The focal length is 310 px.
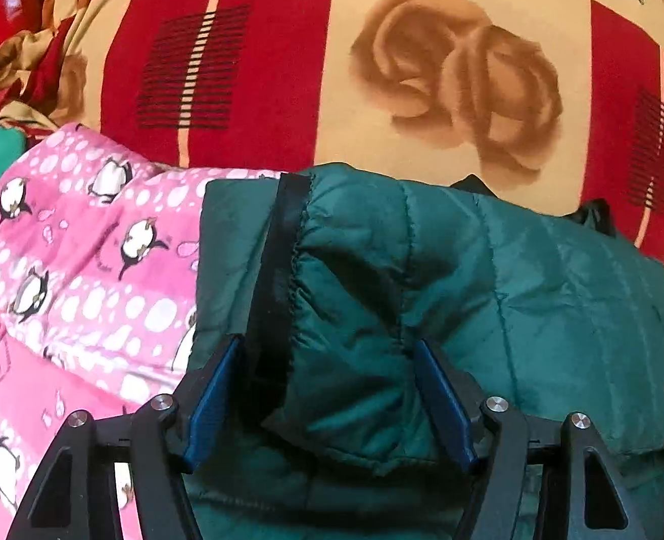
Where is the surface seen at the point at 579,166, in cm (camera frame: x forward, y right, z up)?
(22.0, 24.2, 10.0)

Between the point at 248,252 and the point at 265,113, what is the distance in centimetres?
17.5

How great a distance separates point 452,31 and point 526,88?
8.3cm

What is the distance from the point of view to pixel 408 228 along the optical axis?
0.404ft

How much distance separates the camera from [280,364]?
9.6cm

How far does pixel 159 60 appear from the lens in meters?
0.240

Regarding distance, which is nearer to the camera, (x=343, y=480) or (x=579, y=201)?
(x=343, y=480)

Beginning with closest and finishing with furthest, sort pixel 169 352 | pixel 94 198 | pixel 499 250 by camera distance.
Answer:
pixel 499 250, pixel 169 352, pixel 94 198

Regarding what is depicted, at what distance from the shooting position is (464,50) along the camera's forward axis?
20.1cm

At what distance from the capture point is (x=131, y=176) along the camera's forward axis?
9.95 inches

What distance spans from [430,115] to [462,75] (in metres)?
0.050

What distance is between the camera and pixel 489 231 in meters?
0.136

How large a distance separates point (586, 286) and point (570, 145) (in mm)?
183

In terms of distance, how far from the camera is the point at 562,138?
0.214m

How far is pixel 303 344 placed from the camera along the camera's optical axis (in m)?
0.097

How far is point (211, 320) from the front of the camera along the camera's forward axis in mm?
125

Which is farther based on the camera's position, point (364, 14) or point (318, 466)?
point (364, 14)

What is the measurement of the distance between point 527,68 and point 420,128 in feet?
0.411

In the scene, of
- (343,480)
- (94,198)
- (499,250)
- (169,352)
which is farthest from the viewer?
(94,198)

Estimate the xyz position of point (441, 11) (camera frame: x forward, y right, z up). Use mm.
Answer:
(189, 97, 224)

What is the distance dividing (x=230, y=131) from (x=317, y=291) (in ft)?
0.744

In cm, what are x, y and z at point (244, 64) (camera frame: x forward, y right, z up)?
(23.8, -8.1, 19.2)

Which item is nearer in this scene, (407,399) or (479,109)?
(407,399)
